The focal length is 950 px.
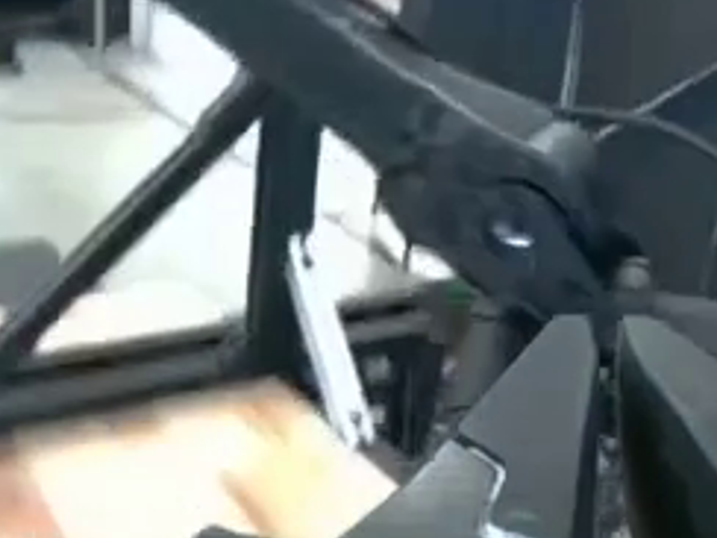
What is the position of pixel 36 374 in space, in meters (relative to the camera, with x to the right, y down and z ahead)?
(-0.211, 0.070, 0.697)

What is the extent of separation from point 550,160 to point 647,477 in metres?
0.284

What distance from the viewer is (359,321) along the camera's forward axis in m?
0.812

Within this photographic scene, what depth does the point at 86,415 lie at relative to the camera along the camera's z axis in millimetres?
691

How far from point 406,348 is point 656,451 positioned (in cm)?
71.8

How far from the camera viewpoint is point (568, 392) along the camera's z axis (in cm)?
8.2

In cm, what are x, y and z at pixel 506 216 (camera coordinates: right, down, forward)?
(5.9, -2.1, 37.3)

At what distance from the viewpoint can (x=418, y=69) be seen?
15.31 inches

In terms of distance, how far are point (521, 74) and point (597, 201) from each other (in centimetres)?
265.8

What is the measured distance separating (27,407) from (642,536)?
2.045 ft

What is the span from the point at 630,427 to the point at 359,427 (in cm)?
59.8

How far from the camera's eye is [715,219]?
2.253m

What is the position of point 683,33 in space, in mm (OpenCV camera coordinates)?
(827, -599, 2300)

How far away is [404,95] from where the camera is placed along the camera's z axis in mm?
382

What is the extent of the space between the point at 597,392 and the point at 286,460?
58.3 centimetres

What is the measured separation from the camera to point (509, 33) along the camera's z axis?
289.5 centimetres

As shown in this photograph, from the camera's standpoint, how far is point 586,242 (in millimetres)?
360

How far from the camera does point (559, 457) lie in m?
0.070
